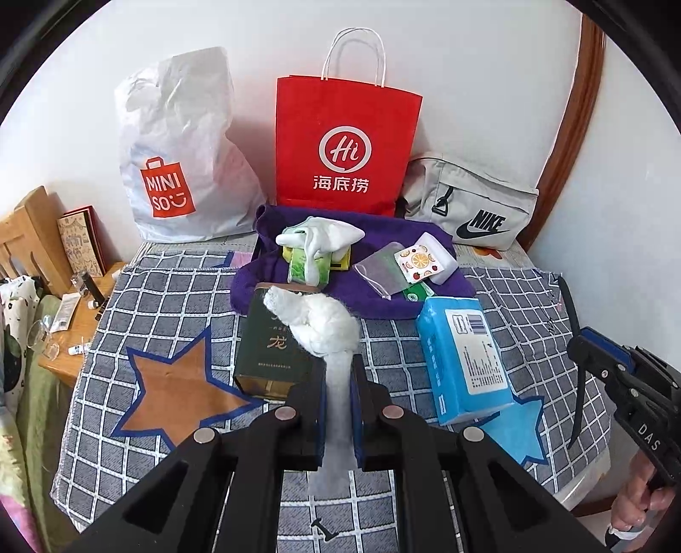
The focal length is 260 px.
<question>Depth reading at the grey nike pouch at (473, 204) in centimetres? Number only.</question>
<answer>45.1</answer>
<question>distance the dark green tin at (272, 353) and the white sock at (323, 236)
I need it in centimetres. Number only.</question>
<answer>17.7</answer>
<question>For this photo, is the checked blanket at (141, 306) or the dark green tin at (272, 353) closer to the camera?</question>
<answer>dark green tin</answer>
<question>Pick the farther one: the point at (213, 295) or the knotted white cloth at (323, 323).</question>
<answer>point at (213, 295)</answer>
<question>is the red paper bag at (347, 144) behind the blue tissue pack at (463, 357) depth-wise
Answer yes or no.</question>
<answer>yes</answer>
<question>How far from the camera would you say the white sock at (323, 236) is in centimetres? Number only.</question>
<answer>34.9</answer>
